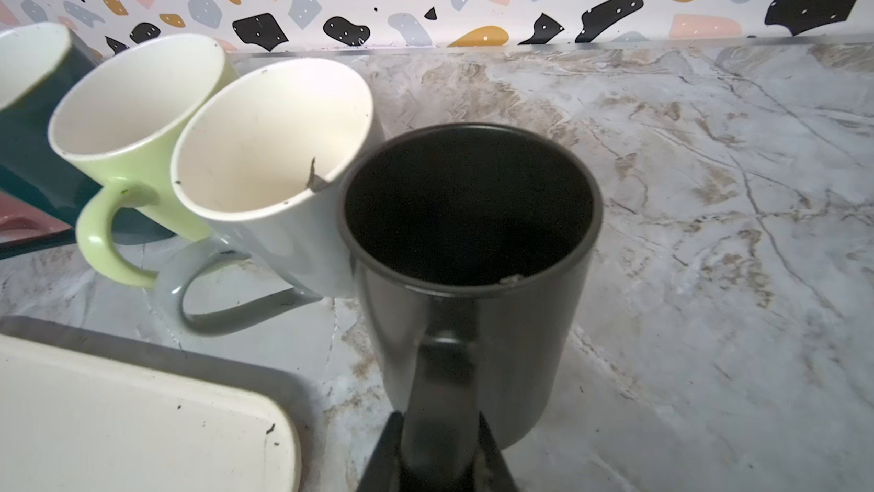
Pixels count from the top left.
**Treating the image as a 2D array with row 0 at the bottom, is the handle at (208,254) in a higher-numbered row than the white mug at (267,147)?
a) no b) yes**
a

**Moving your eyes downward from the top of the picture, which do you hit first: the white mug at (267,147) or the handle at (208,254)?
a) the white mug b) the handle**
a

**Relative to the handle at (208,254), is a rightward gripper move in the camera view a move toward or away from it?
a) away from b) toward**
a

